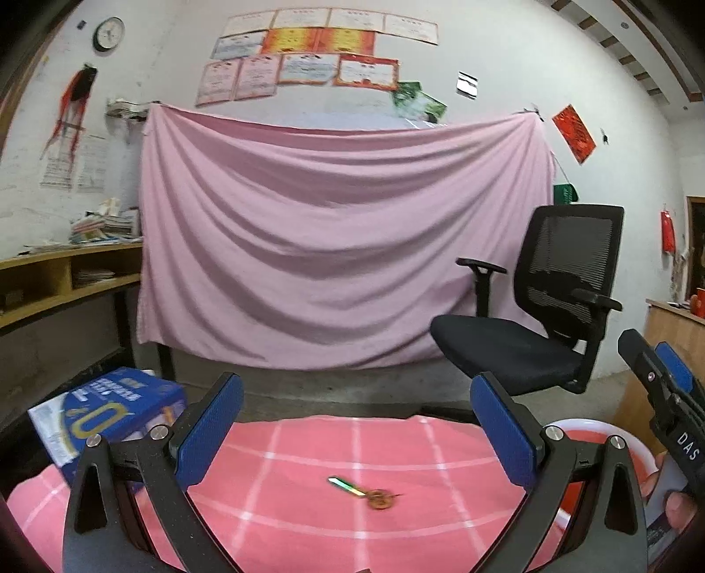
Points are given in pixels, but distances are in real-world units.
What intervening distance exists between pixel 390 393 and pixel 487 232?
0.840 meters

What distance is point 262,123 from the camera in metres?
0.922

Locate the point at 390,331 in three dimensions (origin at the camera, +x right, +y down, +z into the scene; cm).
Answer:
(14.2, 13.5, 105.7)

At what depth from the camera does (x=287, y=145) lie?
906 mm

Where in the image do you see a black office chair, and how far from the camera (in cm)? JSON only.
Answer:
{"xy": [536, 338], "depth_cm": 73.3}

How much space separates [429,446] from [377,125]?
1.122m

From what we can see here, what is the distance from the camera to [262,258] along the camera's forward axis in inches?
38.23

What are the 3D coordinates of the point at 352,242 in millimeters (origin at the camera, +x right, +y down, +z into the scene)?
(-5, -202, 986)

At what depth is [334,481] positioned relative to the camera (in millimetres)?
249

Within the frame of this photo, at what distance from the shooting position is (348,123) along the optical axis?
95.4cm

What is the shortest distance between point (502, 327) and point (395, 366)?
0.516m

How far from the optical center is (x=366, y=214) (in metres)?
0.996

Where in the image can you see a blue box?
(110, 412)

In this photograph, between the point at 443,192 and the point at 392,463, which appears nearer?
the point at 392,463

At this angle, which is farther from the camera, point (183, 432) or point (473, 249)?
point (473, 249)

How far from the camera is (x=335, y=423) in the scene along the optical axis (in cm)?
35.2

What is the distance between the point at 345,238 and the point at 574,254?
2.759 ft

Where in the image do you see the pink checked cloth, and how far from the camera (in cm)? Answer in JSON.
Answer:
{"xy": [308, 506], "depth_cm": 20.6}

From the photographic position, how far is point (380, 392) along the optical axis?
1202mm

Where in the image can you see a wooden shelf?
(61, 277)

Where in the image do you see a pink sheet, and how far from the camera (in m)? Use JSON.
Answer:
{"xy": [334, 246], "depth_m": 0.980}

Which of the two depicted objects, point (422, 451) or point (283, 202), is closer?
point (422, 451)
